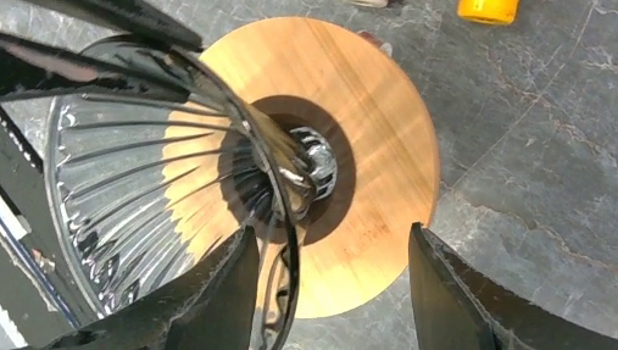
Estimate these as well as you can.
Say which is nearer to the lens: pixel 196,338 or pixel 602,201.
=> pixel 196,338
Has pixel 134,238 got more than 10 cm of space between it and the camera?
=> yes
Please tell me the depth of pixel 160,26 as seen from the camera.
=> 14.1 cm
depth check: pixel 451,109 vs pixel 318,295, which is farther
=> pixel 451,109
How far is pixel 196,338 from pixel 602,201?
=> 23.1 cm
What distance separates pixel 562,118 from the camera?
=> 25.2 cm
